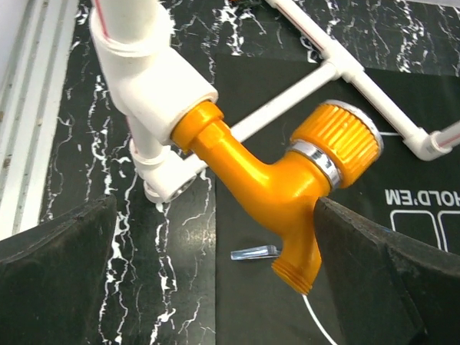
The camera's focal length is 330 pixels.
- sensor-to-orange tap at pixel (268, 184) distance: 0.154 metres
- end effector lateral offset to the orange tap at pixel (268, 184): right: 0.026 metres
